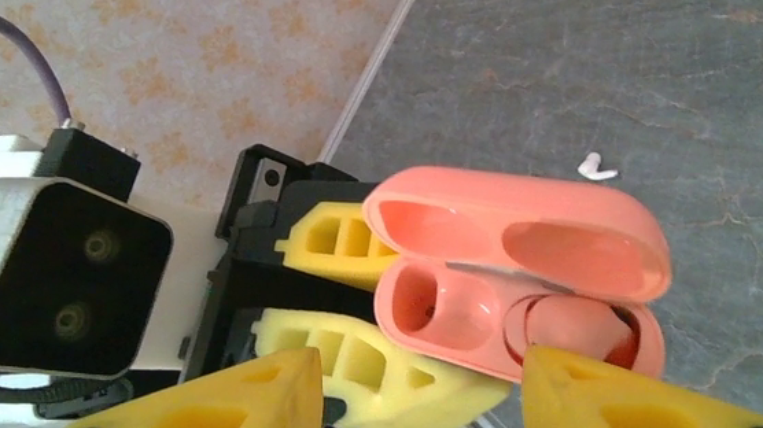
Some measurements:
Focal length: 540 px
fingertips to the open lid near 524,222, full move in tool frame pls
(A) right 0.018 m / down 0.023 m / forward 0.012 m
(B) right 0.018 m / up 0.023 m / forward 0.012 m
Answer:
(B)
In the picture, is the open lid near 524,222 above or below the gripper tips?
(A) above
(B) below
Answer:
(A)
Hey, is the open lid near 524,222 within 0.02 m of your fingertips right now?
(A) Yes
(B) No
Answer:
(B)
